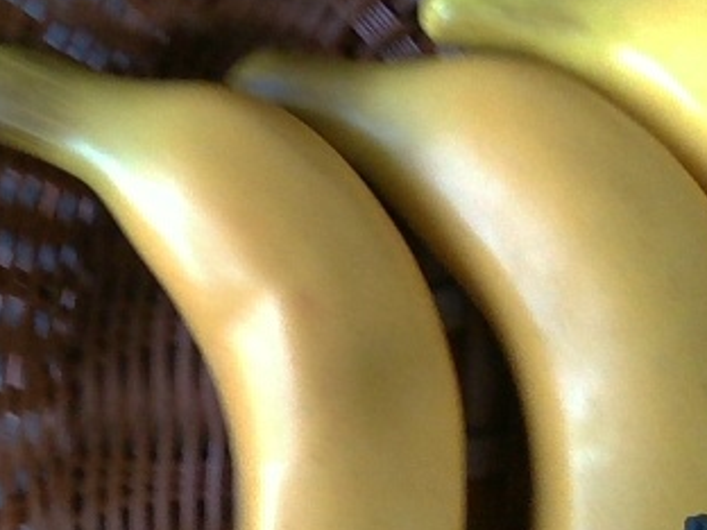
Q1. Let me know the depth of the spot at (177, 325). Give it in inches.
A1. 7.2 in

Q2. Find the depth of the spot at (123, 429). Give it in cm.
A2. 18.0 cm

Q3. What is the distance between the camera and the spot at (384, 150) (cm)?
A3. 15.1 cm

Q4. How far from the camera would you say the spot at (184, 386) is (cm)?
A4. 18.0 cm

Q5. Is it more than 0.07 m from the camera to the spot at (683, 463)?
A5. yes

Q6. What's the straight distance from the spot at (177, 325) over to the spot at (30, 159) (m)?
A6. 0.044 m

